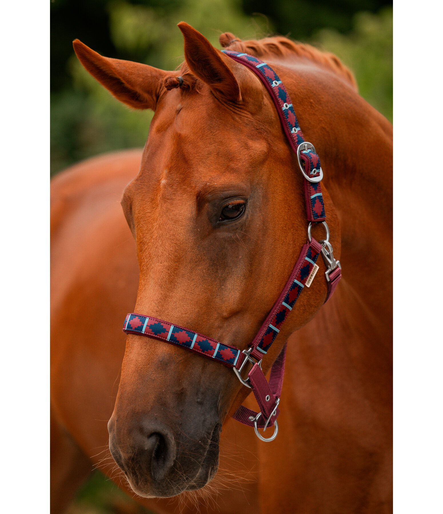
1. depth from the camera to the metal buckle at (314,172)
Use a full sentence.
The camera depth at the metal buckle at (314,172) is 96cm.
